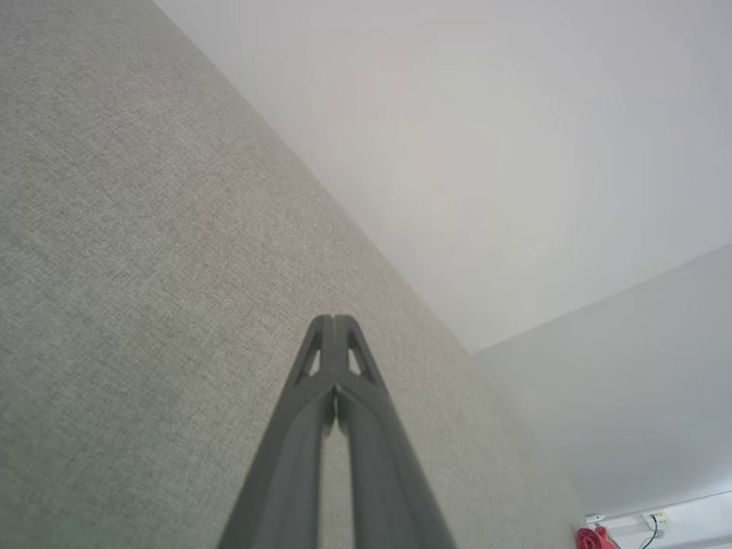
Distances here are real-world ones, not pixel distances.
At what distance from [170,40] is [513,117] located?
47.0 cm

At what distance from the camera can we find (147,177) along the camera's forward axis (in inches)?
8.45

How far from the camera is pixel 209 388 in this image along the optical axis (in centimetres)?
18.1

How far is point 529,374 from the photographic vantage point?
0.986 m

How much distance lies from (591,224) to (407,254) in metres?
0.317

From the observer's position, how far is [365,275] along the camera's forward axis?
1.214ft

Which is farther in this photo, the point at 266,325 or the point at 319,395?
the point at 266,325

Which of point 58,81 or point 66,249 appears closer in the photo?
point 66,249

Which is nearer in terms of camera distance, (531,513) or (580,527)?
(531,513)

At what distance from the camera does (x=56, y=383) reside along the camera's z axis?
13.3cm

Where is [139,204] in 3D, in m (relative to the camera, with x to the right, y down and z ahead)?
(-0.128, -0.040, 0.200)

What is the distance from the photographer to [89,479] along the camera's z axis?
0.425 feet

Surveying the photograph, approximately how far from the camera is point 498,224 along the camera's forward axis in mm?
672

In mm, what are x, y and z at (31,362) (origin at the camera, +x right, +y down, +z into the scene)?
(-126, 34, 130)

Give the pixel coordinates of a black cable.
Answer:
[646,545]

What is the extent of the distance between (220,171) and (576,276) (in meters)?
0.677

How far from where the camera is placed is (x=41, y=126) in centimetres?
17.6

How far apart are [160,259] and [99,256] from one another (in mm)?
30
